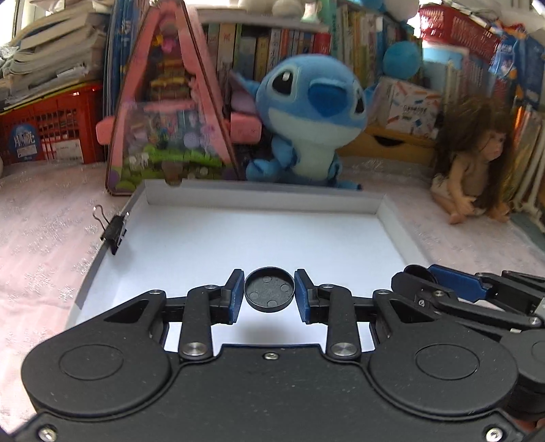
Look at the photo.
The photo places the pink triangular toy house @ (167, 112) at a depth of 27 cm.
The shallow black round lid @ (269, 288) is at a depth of 15 cm.
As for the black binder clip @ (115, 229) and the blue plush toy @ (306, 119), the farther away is the blue plush toy.
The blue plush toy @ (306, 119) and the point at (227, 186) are 12 cm apart.
